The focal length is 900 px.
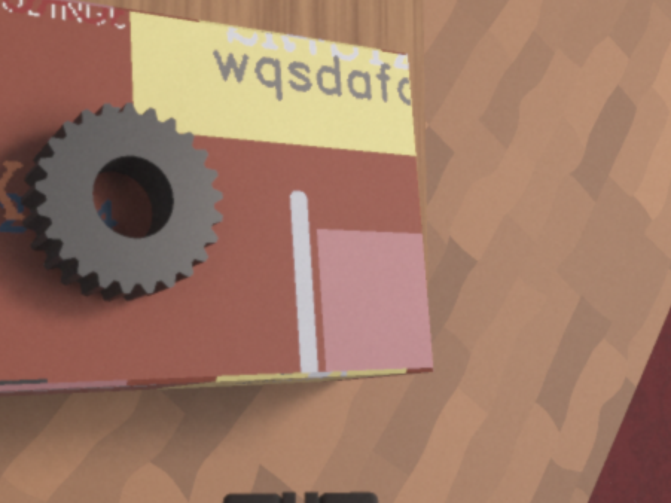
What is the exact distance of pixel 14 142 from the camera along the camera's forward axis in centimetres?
13.3

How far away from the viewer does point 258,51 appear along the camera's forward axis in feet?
0.518

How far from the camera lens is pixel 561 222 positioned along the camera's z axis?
0.775 ft

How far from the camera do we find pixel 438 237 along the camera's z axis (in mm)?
214

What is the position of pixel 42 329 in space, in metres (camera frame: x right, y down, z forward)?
(-0.043, 0.011, 0.130)

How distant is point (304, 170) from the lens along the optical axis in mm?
159

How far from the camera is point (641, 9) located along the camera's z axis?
26.8cm

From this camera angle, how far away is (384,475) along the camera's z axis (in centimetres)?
19.5

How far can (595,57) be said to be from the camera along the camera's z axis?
0.254 meters

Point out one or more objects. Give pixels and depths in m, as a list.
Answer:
- gear (153, 171): 0.136 m

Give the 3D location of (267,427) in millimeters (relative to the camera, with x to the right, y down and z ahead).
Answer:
(-14, 36, 182)
